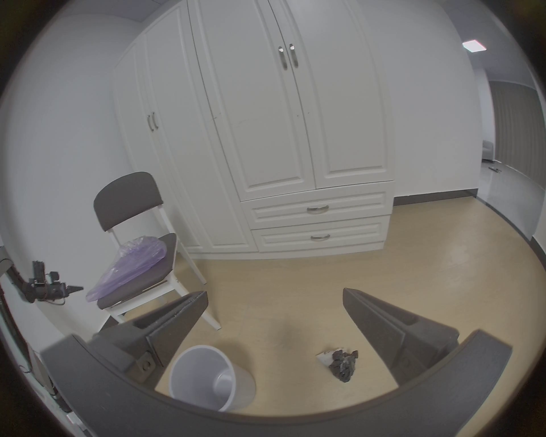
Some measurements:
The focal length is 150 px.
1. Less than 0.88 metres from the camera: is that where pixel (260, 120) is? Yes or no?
Yes
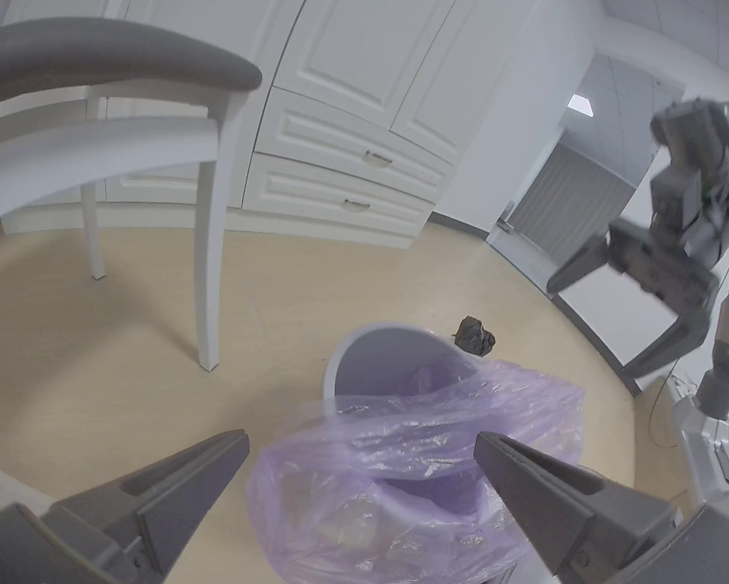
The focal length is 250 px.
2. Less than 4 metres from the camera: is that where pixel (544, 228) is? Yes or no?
No
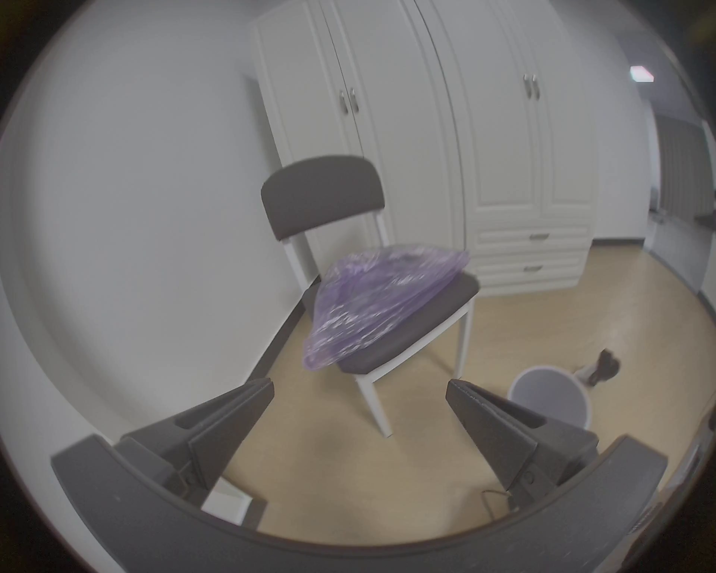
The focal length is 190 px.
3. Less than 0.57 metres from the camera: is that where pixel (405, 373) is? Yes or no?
No
